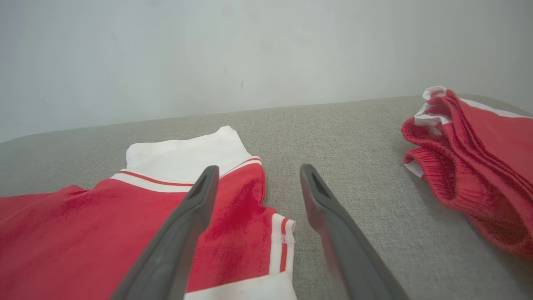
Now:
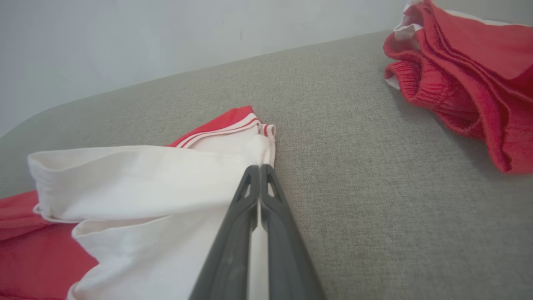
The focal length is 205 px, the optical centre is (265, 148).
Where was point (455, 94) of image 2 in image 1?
[495, 204]
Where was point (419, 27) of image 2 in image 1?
[447, 121]
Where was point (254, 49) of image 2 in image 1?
[253, 98]
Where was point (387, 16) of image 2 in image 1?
[383, 82]
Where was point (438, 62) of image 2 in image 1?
[475, 166]
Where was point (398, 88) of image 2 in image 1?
[419, 176]
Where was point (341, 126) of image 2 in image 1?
[364, 219]
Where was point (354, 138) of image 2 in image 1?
[383, 240]
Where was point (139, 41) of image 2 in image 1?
[135, 78]
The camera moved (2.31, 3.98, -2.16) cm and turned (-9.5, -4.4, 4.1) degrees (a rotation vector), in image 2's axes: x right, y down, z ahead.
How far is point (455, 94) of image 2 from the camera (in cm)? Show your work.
Same point in image 1: (495, 204)
Lens distortion: too large to triangulate
Estimated depth ≈ 12.8 cm
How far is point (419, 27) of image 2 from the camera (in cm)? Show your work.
Same point in image 1: (447, 121)
Lens distortion: too large to triangulate
Estimated depth ≈ 15.3 cm
